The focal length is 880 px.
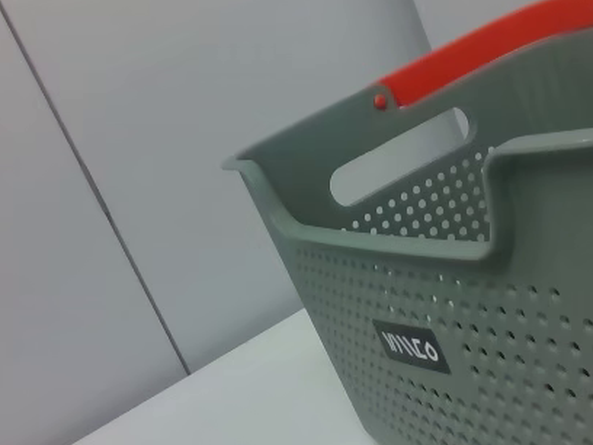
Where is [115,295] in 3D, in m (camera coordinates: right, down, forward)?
(-0.163, 0.066, 0.792)

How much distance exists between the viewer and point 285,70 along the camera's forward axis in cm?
83.6

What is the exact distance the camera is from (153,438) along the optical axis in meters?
0.695

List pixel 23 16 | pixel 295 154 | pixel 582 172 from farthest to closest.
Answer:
pixel 23 16 > pixel 295 154 > pixel 582 172

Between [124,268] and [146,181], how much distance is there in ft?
0.265

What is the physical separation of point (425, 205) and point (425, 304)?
0.780 feet

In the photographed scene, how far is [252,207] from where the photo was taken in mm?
834

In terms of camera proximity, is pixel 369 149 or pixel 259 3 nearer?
pixel 369 149

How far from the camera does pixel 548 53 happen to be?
0.579 meters

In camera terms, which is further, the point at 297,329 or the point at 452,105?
the point at 297,329

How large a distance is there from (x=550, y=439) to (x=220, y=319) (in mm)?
536

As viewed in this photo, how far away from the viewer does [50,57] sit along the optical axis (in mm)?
754

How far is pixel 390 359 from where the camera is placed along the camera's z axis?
419 mm

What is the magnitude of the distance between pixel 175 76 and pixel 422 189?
0.305 m

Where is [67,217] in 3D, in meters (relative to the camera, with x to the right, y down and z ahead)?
(-0.199, -0.004, 0.769)

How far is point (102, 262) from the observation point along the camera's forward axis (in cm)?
78.4

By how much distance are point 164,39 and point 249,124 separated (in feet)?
0.349

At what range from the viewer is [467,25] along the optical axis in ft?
2.540

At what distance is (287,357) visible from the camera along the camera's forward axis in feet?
2.421

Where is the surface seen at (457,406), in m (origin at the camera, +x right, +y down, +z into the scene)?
(0.069, 0.079, 0.375)

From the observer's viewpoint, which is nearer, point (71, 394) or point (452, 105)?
point (452, 105)

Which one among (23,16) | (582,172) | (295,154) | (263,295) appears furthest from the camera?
(263,295)

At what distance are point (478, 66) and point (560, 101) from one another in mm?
58
